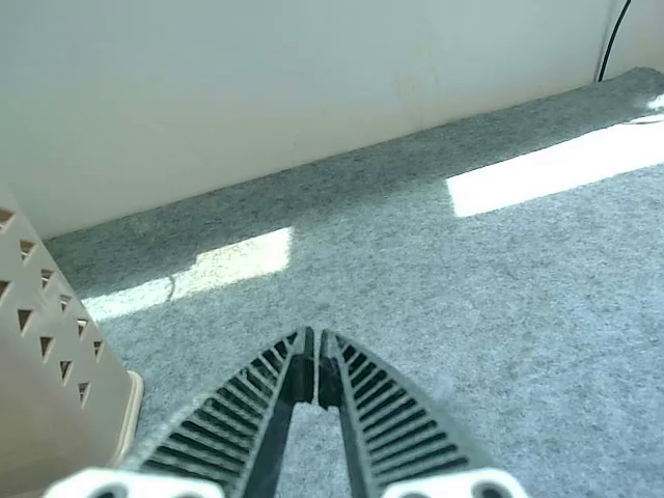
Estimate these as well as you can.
The real-world distance between the spot at (x=240, y=255) and the spot at (x=587, y=299) is approximately 24.2 centimeters.
The distance between the lens and the spot at (x=439, y=327) is 27.3 centimeters.
From the lens, the spot at (x=340, y=39) is about 41.7 centimeters away.
